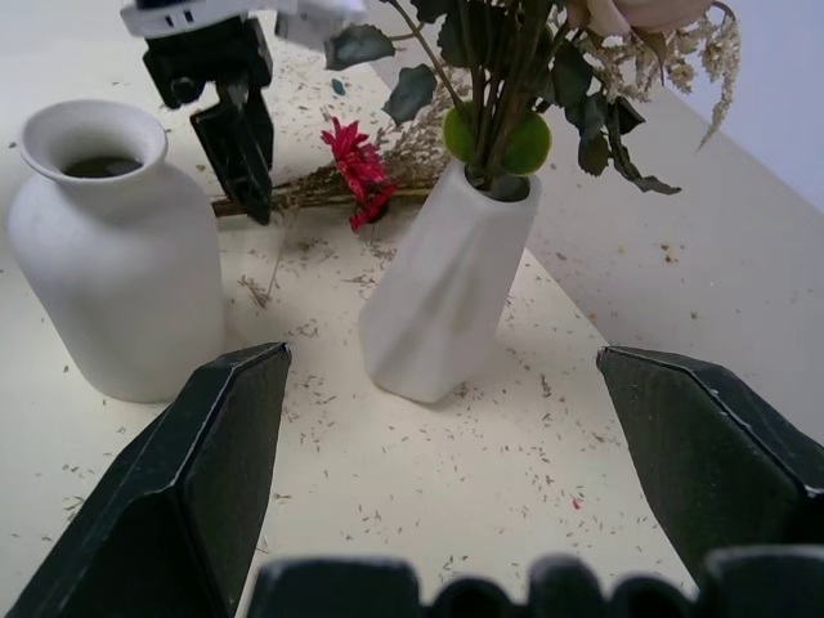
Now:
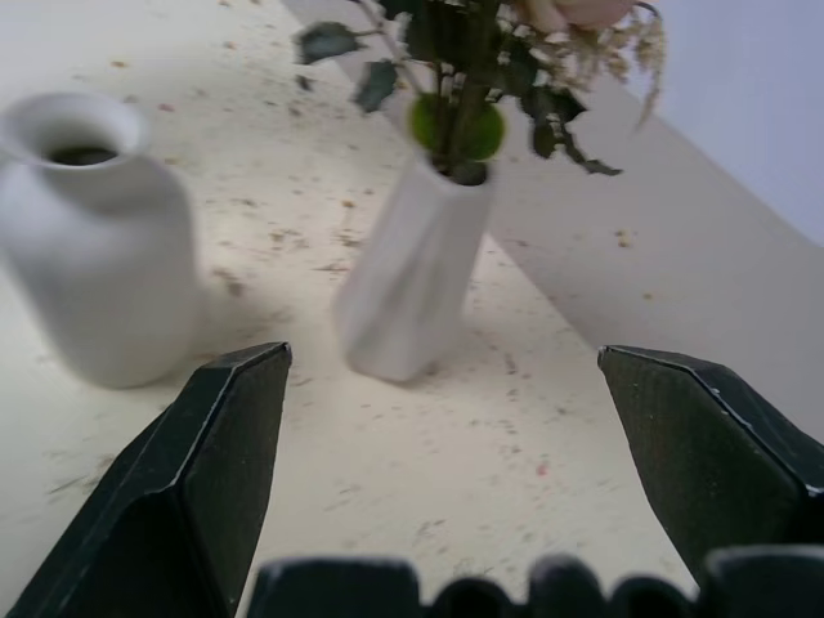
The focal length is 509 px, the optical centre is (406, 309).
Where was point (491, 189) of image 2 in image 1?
[532, 206]
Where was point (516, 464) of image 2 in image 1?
[549, 495]
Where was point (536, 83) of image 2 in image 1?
[589, 91]
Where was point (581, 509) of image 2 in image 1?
[618, 546]
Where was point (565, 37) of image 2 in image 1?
[624, 41]
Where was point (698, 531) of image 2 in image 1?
on the gripper
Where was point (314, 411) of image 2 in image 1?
[338, 431]
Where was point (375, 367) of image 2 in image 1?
[402, 387]
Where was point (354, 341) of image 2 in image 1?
[382, 359]
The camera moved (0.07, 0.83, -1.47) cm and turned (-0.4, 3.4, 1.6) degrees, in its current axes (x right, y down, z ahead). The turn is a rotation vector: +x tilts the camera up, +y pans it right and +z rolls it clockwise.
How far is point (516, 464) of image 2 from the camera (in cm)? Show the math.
Same point in image 1: (549, 495)
Lens distortion: small
With the camera's turn undone = (549, 495) rotated by (0.4, -3.4, -1.6) degrees = (522, 485)
Shift in y = 485 − 464 = 21 px
Pixels from centre = 485 − 309 = 176 px
Depth = (focal length × move down − pixels from centre × move ahead) / shift = (509 × 0.83 − 176 × (-1.47)) / 21 = (422.47 − (-258.72)) / 21 = 681.19 / 21 = 32.4 cm
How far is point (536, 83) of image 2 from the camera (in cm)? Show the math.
Same point in image 1: (589, 91)
Lens distortion: small
With the camera's turn undone = (589, 91) rotated by (0.4, -3.4, -1.6) degrees = (550, 86)
Shift in x = 550 − 536 = 14 px
Pixels from centre = 550 − 406 = 144 px
Depth = (focal length × move right − pixels from centre × move ahead) / shift = (509 × 0.07 − 144 × (-1.47)) / 14 = (35.63 − (-211.68)) / 14 = 247.31 / 14 = 17.7 cm
